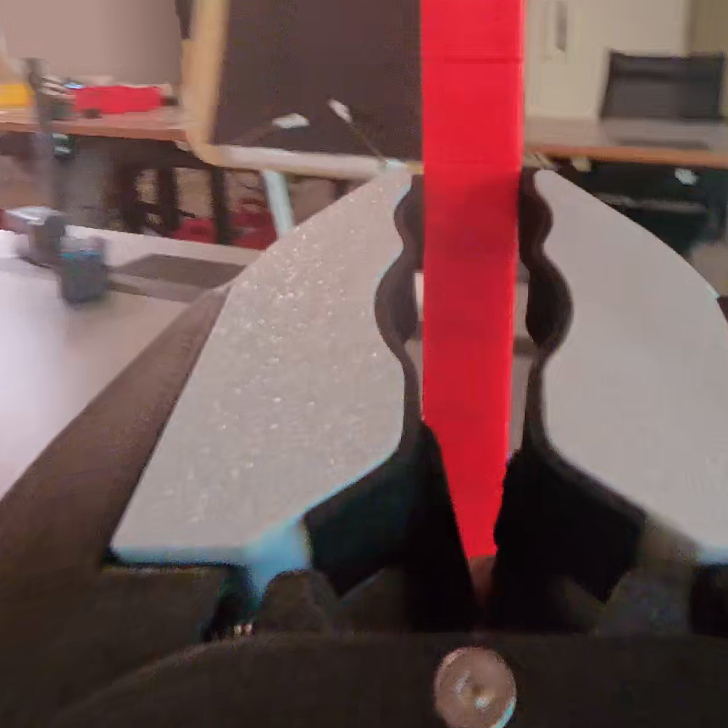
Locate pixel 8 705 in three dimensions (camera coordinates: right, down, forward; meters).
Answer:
(-0.026, 0.024, 0.064)

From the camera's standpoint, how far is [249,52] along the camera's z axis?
0.716m

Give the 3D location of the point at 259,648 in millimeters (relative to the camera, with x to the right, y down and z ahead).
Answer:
(-7, 20, 60)

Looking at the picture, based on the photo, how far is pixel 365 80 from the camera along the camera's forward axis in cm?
65.5

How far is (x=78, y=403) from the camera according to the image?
0.594 m

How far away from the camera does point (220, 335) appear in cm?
9.2

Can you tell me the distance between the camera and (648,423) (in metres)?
0.074

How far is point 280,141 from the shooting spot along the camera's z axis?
71.2 centimetres

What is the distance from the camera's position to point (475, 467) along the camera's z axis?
15.9 cm

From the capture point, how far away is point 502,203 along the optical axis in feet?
0.425

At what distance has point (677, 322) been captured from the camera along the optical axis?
8.5 cm
